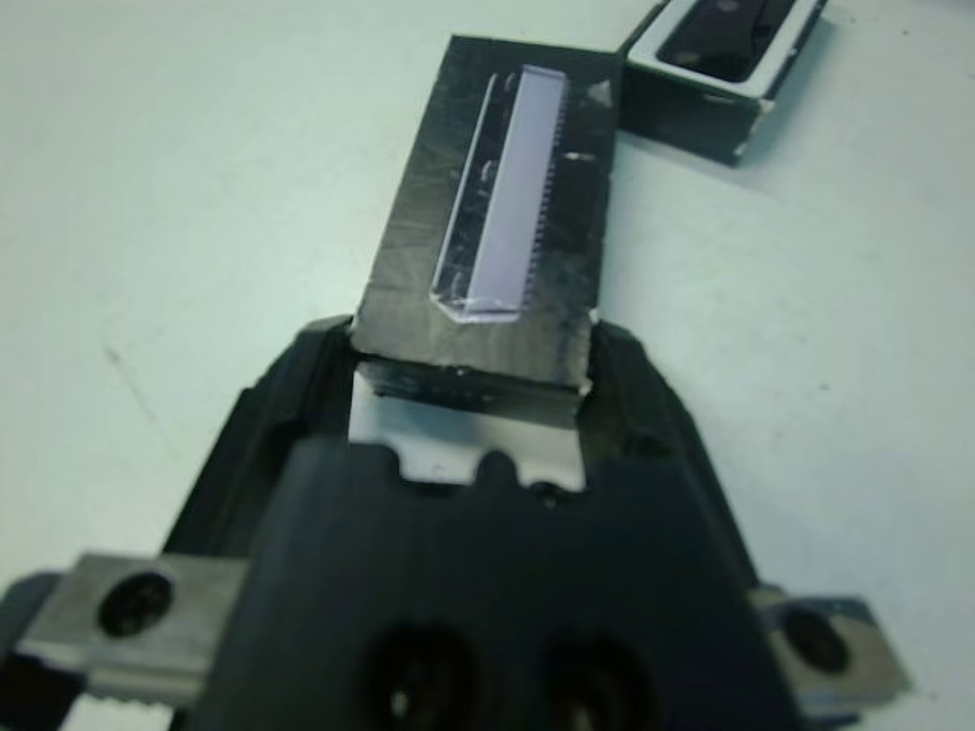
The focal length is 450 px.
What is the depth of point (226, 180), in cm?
17.3
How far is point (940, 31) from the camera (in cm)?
17.7
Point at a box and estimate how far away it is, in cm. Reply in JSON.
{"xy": [476, 316], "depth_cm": 10.5}
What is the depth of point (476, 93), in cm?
13.3
